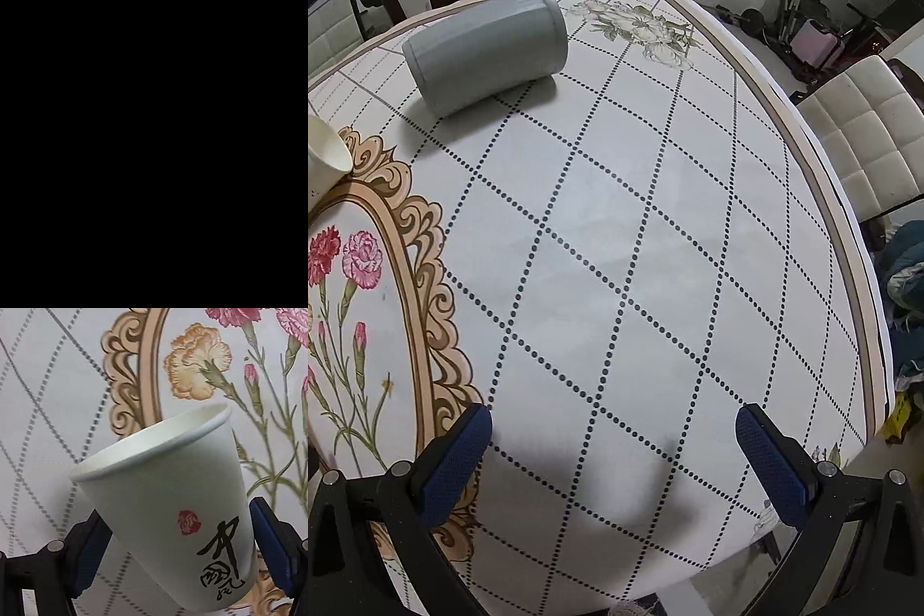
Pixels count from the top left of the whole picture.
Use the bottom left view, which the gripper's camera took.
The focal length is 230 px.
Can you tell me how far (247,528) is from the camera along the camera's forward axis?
90mm

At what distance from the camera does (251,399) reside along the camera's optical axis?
14.1cm

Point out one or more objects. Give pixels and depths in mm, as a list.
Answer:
- white paper cup [172, 510]: 72 mm

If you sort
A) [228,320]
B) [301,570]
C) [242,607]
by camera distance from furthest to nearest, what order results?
[242,607] → [228,320] → [301,570]

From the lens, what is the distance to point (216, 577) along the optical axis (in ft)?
0.280

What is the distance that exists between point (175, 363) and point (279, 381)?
0.076 metres

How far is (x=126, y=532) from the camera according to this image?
0.082 meters

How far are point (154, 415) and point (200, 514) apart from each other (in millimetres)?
96

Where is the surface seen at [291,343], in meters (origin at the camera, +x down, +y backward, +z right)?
(-0.087, -0.129, 0.101)

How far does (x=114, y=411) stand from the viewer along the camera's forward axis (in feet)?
0.533

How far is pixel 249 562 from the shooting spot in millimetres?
93

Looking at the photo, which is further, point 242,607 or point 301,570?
point 242,607

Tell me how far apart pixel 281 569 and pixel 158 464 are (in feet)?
0.196

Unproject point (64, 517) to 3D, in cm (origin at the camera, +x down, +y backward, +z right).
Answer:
(4.9, -18.3, -7.8)

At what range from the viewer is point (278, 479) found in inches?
5.68

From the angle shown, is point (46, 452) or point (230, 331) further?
point (46, 452)

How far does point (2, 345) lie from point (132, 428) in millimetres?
178

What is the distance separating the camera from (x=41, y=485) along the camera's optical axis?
0.184 m
